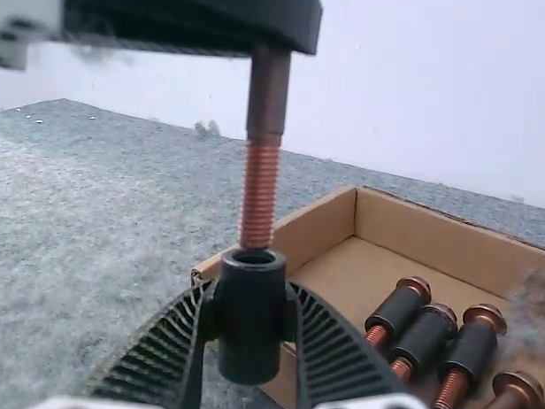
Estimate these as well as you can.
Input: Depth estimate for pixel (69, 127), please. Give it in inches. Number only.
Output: 20.7
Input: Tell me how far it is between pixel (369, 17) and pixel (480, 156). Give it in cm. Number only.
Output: 17.5
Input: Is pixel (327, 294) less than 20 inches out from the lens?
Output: Yes.
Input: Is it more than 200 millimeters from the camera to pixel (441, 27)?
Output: Yes.
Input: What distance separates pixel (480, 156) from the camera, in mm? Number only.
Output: 393
